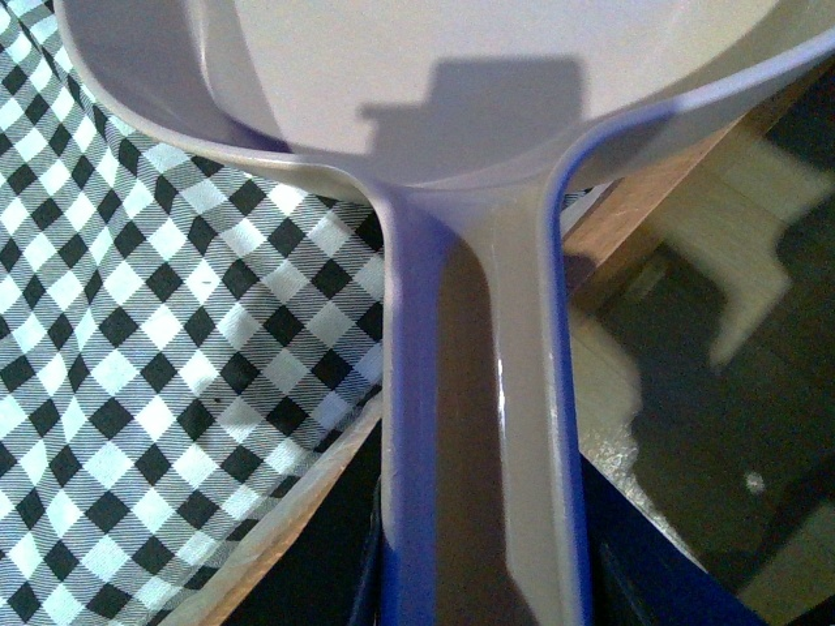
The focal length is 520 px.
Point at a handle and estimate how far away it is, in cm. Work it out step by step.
Position in the image: (485, 527)
Edges: (385, 406), (571, 404)
Apparent span = √((571 - 385)² + (406 - 404)²) = 186 px
True span ≈ 2.7 cm
Distance from the camera = focal length · true span / apparent span = 520 · 2.7 / 186 = 7.5 cm
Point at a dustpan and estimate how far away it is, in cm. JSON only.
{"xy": [457, 116], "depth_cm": 16.1}
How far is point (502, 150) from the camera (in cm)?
15.7
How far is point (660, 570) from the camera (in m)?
0.067
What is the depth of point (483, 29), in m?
0.166
